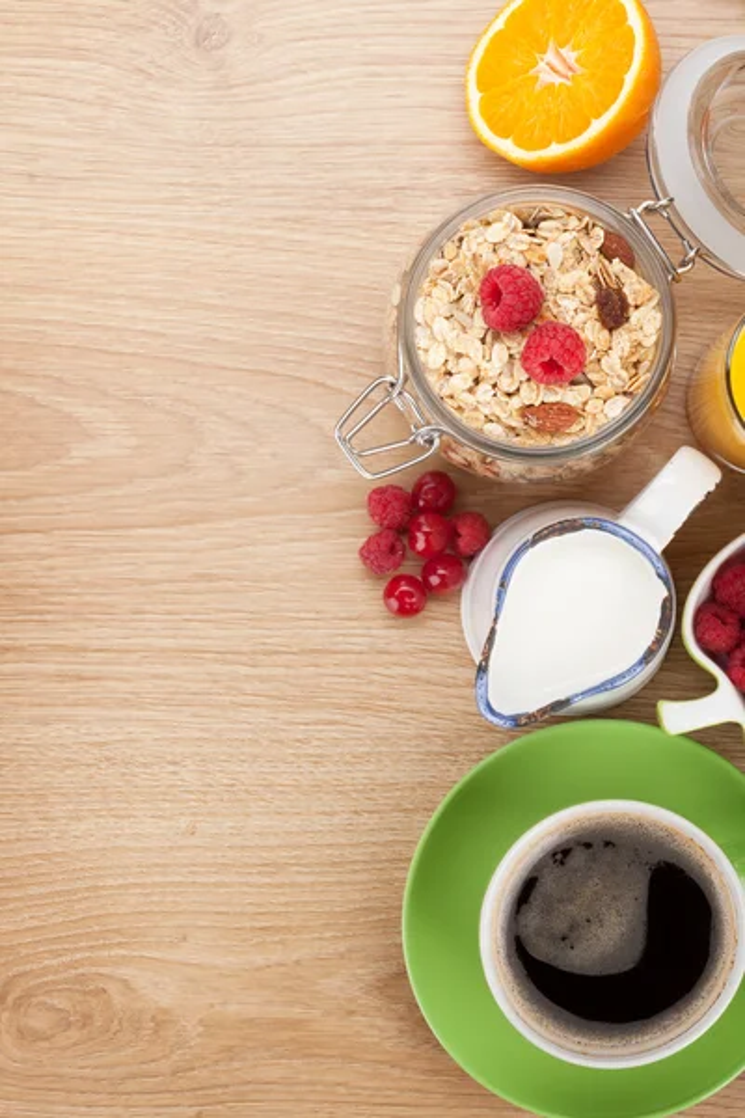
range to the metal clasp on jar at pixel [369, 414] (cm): 71.2
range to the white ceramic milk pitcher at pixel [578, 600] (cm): 68.3
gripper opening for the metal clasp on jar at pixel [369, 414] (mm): 33
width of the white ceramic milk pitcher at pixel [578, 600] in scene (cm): 7.0
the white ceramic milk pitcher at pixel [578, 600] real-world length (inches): 4.5
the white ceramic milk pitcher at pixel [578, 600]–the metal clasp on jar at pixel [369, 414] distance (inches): 4.0
